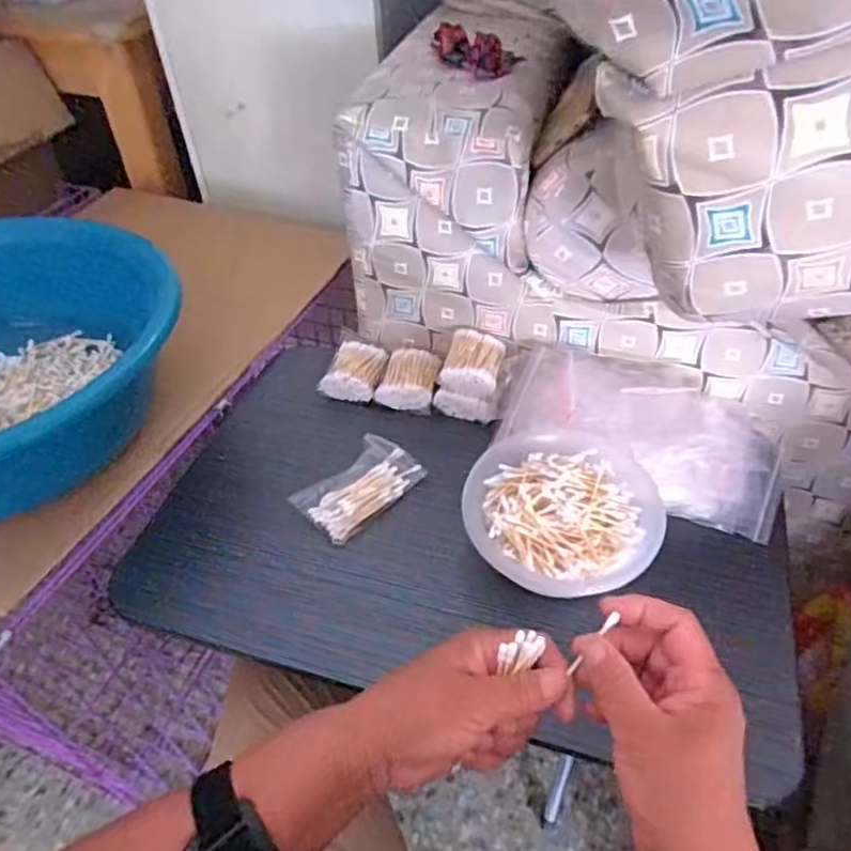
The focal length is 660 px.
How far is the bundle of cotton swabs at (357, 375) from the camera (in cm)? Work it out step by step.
Opposite edges: (366, 343), (340, 401)
True size ≈ 7.3 cm
Apparent size = √((366 - 340)² + (401 - 343)²) = 64 px
Depth = focal length × true size / apparent size = 660 × 7.3 / 64 = 75.3 cm
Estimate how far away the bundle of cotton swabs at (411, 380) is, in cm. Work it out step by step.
Opposite edges: (416, 348), (399, 411)
True size ≈ 7.3 cm
Apparent size = √((416 - 399)² + (411 - 348)²) = 65 px
Depth = focal length × true size / apparent size = 660 × 7.3 / 65 = 74.1 cm
